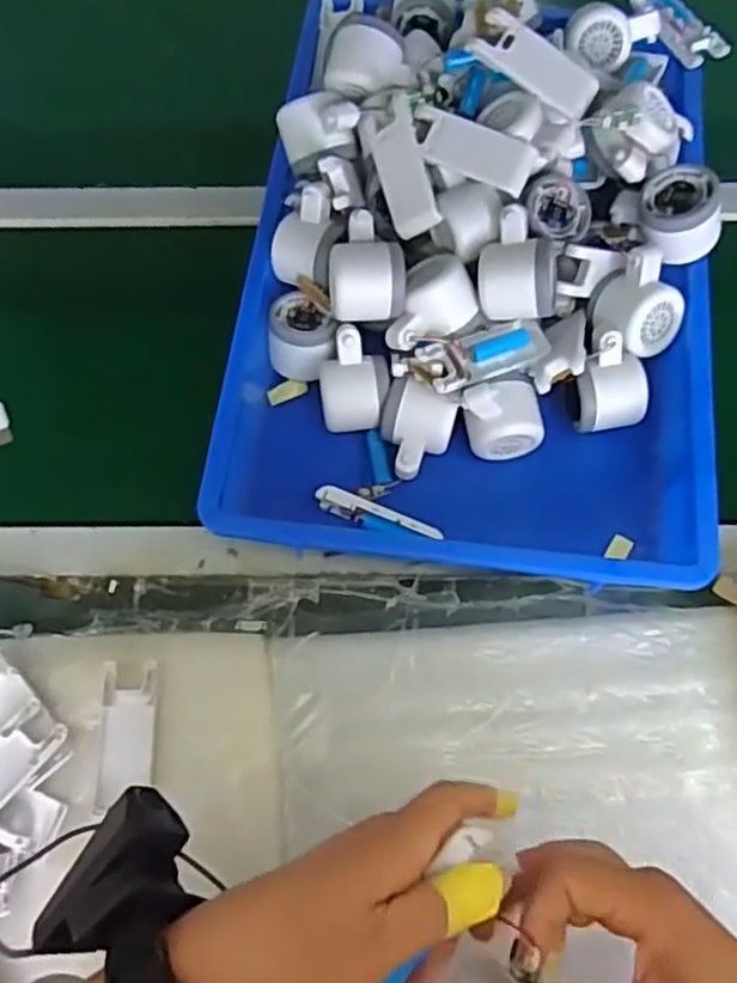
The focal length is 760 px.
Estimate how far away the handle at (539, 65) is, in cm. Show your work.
Opposite edges: (485, 19), (596, 95)
True size ≈ 10.4 cm
Size in the image = √((596 - 485)² + (95 - 19)²) = 135 px
Distance = focal length · true size / size in the image = 760 · 10.4 / 135 = 58.5 cm
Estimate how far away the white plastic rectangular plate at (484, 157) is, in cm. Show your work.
Opposite edges: (415, 115), (535, 164)
True size ≈ 10.2 cm
Size in the image = √((535 - 415)² + (164 - 115)²) = 130 px
Distance = focal length · true size / size in the image = 760 · 10.2 / 130 = 59.6 cm
